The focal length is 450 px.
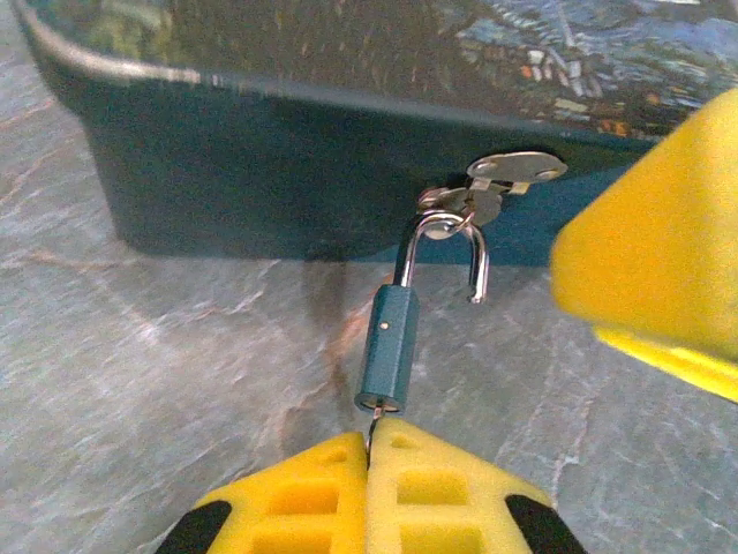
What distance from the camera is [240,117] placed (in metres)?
0.070

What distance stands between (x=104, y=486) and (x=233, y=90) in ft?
0.313

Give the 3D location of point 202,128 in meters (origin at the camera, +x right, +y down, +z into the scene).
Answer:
(-0.026, -0.024, 0.072)

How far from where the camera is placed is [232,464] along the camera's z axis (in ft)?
0.381

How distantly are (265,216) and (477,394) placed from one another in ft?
0.292

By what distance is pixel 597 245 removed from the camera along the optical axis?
75 millimetres

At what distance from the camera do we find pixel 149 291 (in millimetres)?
123

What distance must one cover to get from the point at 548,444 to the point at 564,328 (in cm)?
4.3

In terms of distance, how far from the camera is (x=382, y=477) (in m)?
0.070

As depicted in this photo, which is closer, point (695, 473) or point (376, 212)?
point (376, 212)

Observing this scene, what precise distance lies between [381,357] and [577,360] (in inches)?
4.17

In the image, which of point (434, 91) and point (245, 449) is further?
point (245, 449)

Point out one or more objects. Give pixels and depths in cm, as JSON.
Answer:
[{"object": "hasp", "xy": [513, 170], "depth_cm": 9.2}, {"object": "painted box", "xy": [265, 149], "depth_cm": 7.9}, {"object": "small blue padlock", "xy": [388, 344], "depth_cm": 9.3}, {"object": "key", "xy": [378, 409], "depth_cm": 9.4}]

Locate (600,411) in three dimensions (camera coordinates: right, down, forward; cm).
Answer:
(8.5, 4.8, 16.1)

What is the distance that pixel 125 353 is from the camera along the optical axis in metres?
0.116

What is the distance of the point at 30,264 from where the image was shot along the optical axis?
11.5 centimetres

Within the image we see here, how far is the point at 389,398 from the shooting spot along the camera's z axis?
90 millimetres
